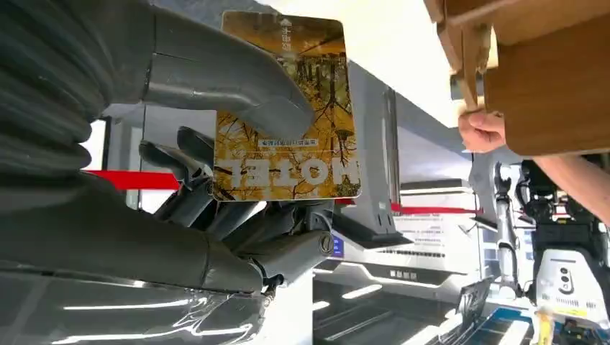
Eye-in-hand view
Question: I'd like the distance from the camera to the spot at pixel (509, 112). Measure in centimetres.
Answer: 16.1 cm

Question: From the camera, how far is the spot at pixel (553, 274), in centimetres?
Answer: 161.5 cm

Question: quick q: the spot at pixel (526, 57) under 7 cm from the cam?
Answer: no

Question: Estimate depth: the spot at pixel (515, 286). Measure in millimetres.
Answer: 1826 mm

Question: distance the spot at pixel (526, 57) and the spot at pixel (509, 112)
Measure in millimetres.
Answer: 29 mm

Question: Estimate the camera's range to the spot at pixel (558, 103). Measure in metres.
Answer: 0.147 m

